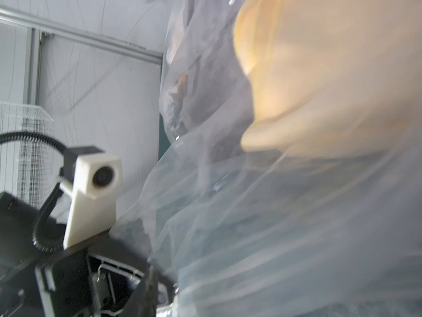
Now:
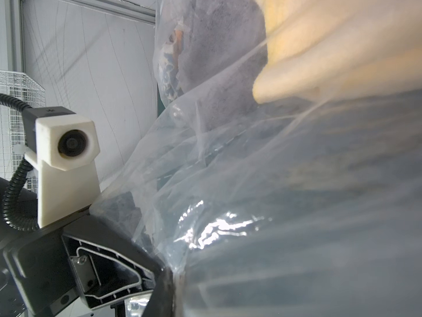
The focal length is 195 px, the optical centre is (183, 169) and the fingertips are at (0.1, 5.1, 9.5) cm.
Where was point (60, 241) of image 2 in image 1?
[84, 260]
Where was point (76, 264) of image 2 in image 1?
[95, 281]
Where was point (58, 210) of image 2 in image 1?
[82, 232]
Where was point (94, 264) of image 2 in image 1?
[111, 282]
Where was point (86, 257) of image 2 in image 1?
[104, 276]
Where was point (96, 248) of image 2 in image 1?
[116, 266]
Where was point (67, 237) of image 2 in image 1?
[90, 256]
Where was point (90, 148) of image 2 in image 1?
[115, 180]
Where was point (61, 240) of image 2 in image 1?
[85, 258]
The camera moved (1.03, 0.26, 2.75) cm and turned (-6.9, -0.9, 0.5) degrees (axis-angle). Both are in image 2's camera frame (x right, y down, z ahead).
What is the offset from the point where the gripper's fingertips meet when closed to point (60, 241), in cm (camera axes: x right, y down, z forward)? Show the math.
Same point in image 1: (84, 260)
Lens distortion: small
With the camera's turn undone = (84, 260) rotated by (6.9, 0.9, -0.5) degrees = (93, 233)
Shift in x = 93 − 60 = 33 px
Pixels from centre = 93 − 183 = -90 px
Depth = (focal length × move right − pixels from centre × move ahead) / shift = (195 × 1.03 − (-90) × 2.75) / 33 = (200.85 − (-247.5)) / 33 = 448.35 / 33 = 13.6 cm
Right of the camera ≈ -8.6 cm
Down from the camera ≈ 4.7 cm
From the fingertips = (right, down, depth) − fingertips = (-8.6, 4.7, 13.6) − (0.1, 5.1, 9.5) = (-8.7, -0.4, 4.1) cm
Would closing now pinch that exact spot? no
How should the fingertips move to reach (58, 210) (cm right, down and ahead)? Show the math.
Same point in image 1: (82, 232)
Lens distortion: small
With the camera's turn undone = (82, 232) rotated by (6.9, 0.9, -0.5) degrees = (89, 207)
Shift in x = 89 − 58 = 31 px
Pixels from centre = 89 − 183 = -94 px
Depth = (focal length × move right − pixels from centre × move ahead) / shift = (195 × 1.03 − (-94) × 2.75) / 31 = (200.85 − (-258.5)) / 31 = 459.35 / 31 = 14.8 cm
Right of the camera ≈ -9.5 cm
Down from the camera ≈ 2.9 cm
From the fingertips = (right, down, depth) − fingertips = (-9.5, 2.9, 14.8) − (0.1, 5.1, 9.5) = (-9.6, -2.2, 5.3) cm
Would closing now pinch that exact spot? no
